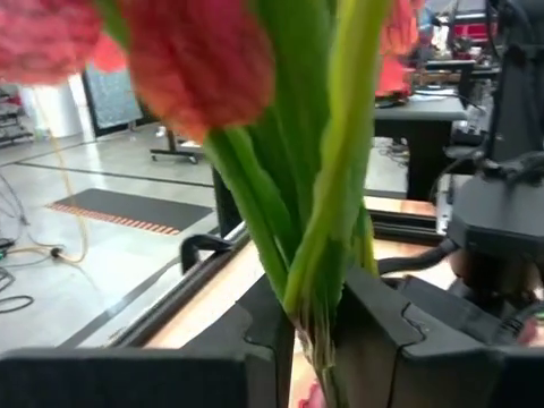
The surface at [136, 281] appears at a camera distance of 2.04 m.
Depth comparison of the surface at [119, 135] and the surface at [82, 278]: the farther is the surface at [119, 135].
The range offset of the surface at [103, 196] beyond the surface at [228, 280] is 2.84 m.
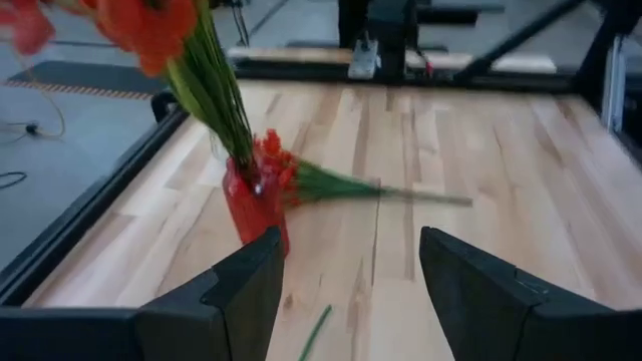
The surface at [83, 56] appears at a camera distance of 3.03 m.
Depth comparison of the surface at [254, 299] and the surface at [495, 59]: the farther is the surface at [495, 59].
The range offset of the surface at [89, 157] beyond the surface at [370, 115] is 1.34 m.
